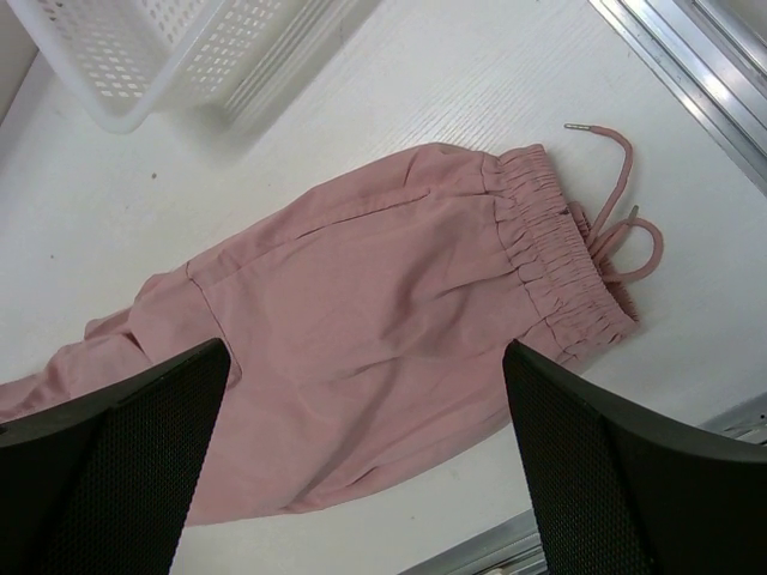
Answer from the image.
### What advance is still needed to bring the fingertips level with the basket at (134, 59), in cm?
36.0

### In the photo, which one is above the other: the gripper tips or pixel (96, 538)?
the gripper tips

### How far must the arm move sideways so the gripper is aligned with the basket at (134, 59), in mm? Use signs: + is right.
-228

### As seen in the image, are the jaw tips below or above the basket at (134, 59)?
below

